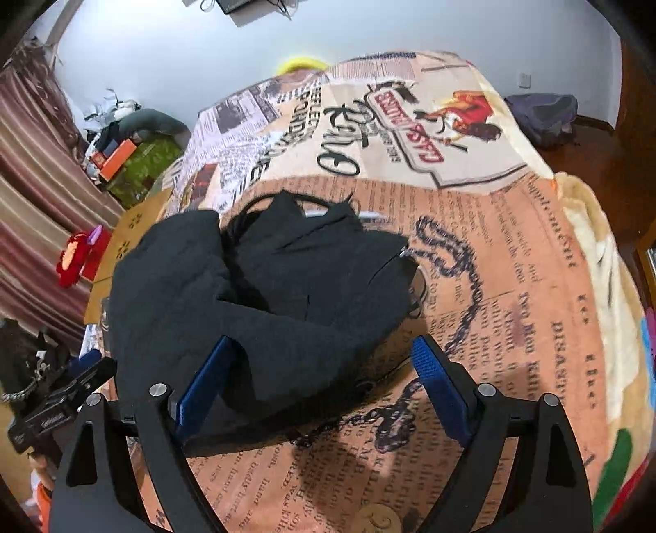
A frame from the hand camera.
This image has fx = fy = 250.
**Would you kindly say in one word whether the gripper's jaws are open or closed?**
Open

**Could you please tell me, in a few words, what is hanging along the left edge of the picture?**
A striped curtain

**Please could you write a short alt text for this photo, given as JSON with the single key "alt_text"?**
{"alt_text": "A gripper with blue pads reaches towards a crumpled black fabric item on a bed with a newspaper-print cover."}

**How far off is the orange box at (117, 158) from whoever took this picture (cm)? Leave out the unit.**
99.7

